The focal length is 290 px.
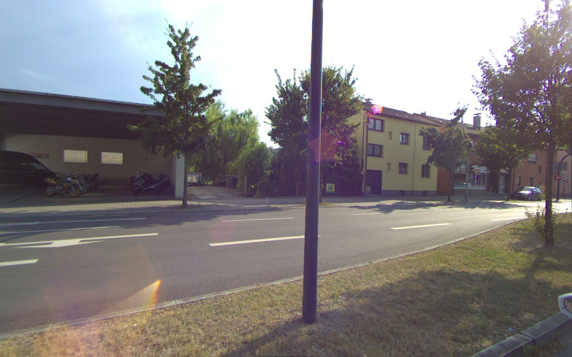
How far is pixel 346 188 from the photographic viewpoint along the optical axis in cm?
2520

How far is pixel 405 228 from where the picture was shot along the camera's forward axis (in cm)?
925

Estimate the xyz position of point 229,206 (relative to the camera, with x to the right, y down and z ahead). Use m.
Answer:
(-2.86, 1.22, 14.27)

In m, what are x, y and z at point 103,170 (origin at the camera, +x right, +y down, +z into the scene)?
(-20.09, -1.12, 31.91)

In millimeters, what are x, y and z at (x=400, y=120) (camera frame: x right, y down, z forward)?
(10671, -5440, 27813)

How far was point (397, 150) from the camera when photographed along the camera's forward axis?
27.8 meters

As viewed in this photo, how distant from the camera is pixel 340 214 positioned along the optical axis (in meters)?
12.6

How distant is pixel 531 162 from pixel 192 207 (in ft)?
159

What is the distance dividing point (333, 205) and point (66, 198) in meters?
14.1

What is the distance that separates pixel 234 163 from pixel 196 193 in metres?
10.7

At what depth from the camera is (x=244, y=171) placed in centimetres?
2320

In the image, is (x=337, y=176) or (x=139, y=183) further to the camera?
(x=337, y=176)

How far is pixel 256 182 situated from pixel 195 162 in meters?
7.74

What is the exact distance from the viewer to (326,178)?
23749 millimetres

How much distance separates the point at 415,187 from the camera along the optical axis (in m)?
29.3

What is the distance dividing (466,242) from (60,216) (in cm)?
1223

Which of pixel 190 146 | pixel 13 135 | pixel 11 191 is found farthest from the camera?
pixel 13 135

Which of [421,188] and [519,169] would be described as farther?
[519,169]

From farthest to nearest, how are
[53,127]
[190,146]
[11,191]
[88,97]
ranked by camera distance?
[53,127] > [11,191] > [88,97] > [190,146]

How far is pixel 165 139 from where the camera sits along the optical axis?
1340 centimetres

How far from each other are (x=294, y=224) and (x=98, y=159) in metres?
30.6

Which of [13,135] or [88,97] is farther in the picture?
[13,135]

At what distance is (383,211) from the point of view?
13.9m
